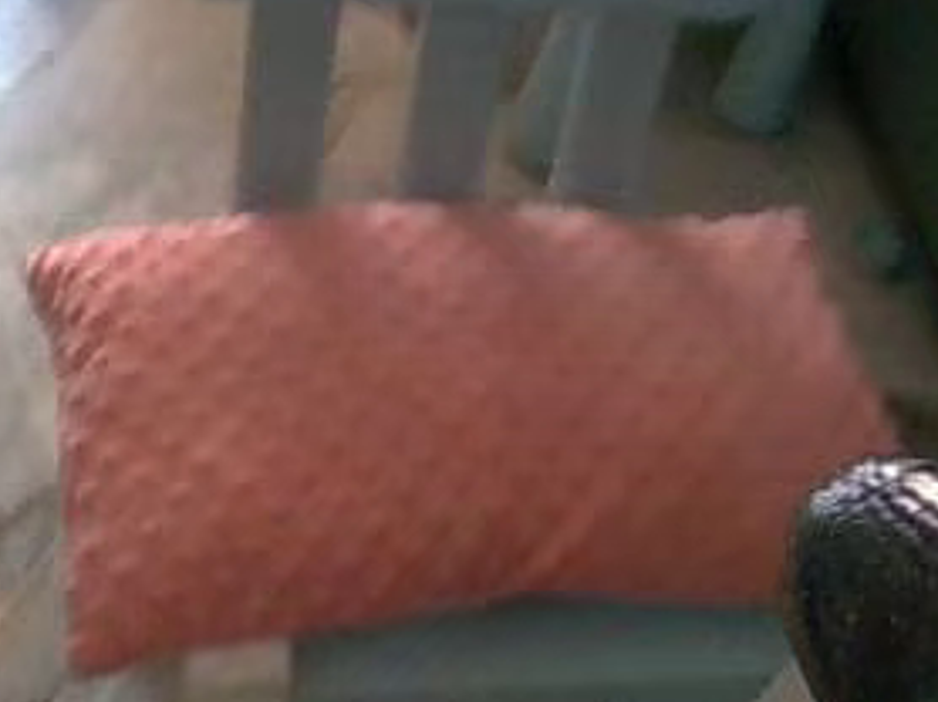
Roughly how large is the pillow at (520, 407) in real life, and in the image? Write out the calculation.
Physical size ~ 40.4 cm
Endpoints: (61, 456), (859, 371)
Size in pixels = sqrt((859 - 61)**2 + (456 - 371)**2) = 803 px
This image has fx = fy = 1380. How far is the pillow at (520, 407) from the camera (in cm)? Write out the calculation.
Distance from the camera = focal length * physical size / size in pixels = 1380 * 40.4 / 803 = 69.4 cm
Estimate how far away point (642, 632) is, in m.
0.660
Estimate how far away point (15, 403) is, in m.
1.119
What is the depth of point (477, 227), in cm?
74.7
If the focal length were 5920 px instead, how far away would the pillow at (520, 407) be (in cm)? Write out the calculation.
Distance from the camera = focal length * physical size / size in pixels = 5920 * 40.4 / 803 = 297.8 cm
